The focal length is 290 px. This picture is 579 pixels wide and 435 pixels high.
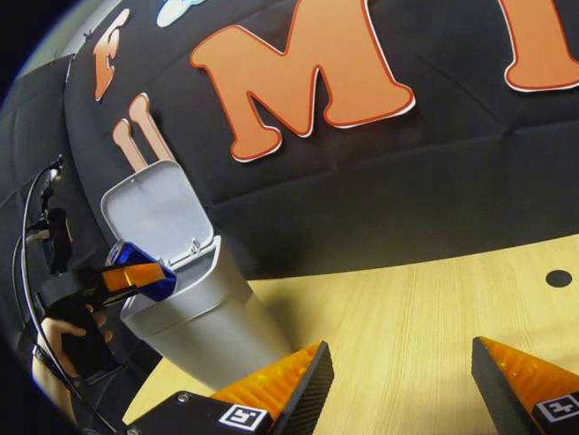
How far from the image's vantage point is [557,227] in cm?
39.4

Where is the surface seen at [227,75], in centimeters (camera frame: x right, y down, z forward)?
(-14.0, -29.1, 46.7)

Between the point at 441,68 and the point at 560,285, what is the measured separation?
500 millimetres

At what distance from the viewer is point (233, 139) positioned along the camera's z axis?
55.5 cm

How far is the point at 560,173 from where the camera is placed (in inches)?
12.89

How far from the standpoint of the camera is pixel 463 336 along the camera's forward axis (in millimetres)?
386

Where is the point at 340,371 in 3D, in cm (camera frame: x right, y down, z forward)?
(7.2, 32.8, 46.2)

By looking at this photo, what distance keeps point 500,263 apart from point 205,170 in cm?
69.8

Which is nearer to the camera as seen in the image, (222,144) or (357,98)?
(357,98)

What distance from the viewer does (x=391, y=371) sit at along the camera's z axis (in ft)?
1.333

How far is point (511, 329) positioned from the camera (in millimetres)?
335

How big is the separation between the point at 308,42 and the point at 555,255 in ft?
2.214

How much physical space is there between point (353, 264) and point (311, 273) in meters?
0.129

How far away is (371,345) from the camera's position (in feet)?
1.578

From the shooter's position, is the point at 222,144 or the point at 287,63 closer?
the point at 287,63

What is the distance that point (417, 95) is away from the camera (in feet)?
1.211

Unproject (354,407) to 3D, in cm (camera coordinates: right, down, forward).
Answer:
(7.6, 36.4, 37.5)

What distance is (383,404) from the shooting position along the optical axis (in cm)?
35.4

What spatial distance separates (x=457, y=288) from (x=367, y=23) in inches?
22.92

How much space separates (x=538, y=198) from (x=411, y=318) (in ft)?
1.232

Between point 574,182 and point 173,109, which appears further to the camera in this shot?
point 173,109
